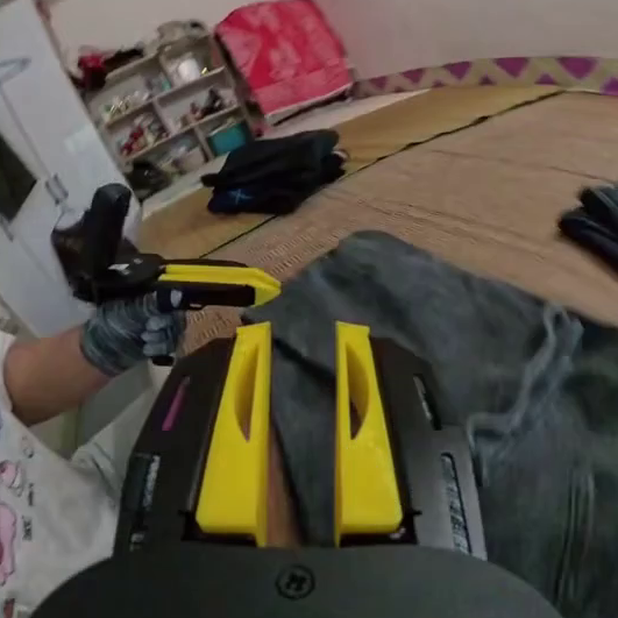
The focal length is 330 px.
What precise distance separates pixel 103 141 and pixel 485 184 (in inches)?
108.00

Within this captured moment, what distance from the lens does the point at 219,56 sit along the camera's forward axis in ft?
8.06

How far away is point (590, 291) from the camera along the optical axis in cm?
29.3

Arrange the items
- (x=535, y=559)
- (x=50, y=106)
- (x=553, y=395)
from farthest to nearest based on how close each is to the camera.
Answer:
1. (x=50, y=106)
2. (x=553, y=395)
3. (x=535, y=559)

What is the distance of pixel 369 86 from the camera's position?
2.61 m

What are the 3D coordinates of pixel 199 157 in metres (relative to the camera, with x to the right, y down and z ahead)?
(-0.994, -1.393, 2.756)

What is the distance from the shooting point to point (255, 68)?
2399 mm

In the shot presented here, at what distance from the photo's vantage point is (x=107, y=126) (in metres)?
2.32

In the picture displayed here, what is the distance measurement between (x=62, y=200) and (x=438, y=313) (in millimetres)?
2753

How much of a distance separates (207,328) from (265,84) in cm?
277.5

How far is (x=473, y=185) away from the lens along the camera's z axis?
0.58 meters

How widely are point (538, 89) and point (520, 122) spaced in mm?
841

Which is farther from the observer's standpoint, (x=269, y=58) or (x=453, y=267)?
(x=269, y=58)

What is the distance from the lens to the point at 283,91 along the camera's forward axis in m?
2.52

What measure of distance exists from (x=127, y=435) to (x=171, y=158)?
110.55 inches

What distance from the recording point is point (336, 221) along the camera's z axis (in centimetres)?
64.5

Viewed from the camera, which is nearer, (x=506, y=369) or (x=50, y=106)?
(x=506, y=369)

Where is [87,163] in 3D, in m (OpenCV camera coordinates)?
(-1.656, -1.117, 2.024)

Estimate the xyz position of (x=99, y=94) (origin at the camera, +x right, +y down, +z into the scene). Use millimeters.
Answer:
(-1842, -1928, 2225)

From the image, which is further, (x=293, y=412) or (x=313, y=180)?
(x=313, y=180)

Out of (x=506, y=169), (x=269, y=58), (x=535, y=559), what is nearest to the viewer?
(x=535, y=559)

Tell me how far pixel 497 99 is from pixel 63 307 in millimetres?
3208

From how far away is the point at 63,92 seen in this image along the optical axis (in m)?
1.73
